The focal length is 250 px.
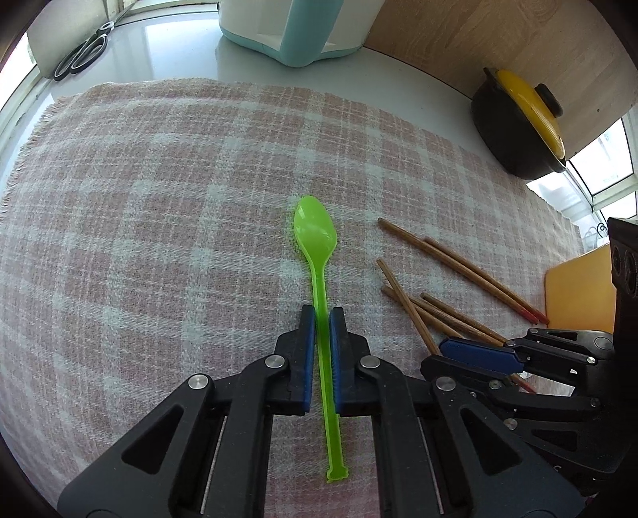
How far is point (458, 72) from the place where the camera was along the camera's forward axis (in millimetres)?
241

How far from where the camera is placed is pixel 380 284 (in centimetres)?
13.7

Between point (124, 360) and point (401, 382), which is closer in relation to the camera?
point (401, 382)

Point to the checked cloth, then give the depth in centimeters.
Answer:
(160, 199), 11.4 centimeters

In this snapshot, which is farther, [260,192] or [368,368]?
[260,192]

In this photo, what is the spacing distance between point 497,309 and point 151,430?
22.8 centimetres

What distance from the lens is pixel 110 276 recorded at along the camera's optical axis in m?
0.10

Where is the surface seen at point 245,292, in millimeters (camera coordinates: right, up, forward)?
(-36, -20, 115)

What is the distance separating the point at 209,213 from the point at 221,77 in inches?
5.12

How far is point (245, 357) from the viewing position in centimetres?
10.6

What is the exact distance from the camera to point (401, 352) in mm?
128

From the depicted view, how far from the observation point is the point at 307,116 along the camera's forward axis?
0.518 ft

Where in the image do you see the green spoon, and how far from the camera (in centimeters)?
(317, 235), 12.7 centimeters

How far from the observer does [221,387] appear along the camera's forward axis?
66 mm

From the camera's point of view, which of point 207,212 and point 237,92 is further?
point 237,92

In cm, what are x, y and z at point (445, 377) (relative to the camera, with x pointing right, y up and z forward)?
(4.1, -4.1, 6.6)

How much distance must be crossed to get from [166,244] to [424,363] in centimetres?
15.4

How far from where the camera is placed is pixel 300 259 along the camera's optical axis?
128 mm

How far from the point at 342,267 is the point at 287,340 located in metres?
0.06
